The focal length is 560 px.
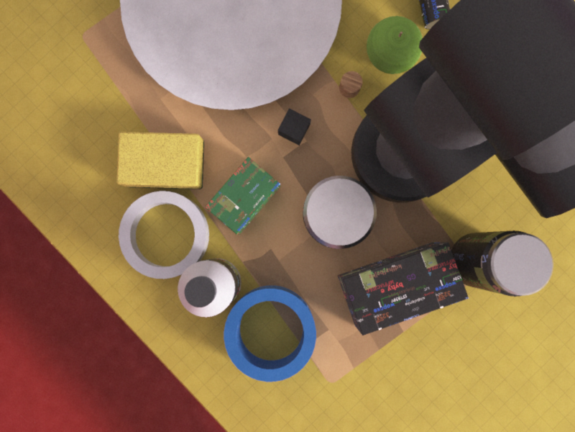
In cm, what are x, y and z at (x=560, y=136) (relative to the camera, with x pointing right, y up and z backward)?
(20.7, 6.0, -42.4)

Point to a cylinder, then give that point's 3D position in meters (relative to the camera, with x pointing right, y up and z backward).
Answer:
(351, 84), at (0.075, 0.155, -0.658)

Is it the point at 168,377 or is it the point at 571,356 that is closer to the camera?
the point at 571,356

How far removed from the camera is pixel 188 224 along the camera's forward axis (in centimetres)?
67.8

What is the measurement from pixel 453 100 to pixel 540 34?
0.274 feet

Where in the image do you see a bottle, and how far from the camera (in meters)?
(208, 286), 0.546 meters

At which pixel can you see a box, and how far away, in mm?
(243, 196), 643 mm

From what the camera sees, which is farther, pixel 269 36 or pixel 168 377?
pixel 168 377

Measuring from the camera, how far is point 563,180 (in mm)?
491

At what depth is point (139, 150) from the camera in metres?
0.644

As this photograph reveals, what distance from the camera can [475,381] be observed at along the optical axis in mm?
668

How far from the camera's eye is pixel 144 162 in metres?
0.643

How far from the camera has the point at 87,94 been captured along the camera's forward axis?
0.686m

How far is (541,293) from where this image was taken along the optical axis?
0.673 m

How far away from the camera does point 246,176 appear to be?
0.644m

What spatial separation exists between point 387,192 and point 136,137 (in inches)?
11.64

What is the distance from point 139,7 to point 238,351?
0.424 m

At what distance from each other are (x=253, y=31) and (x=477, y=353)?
47.5cm

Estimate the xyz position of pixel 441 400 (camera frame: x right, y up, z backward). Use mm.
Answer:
(184, -220, -667)
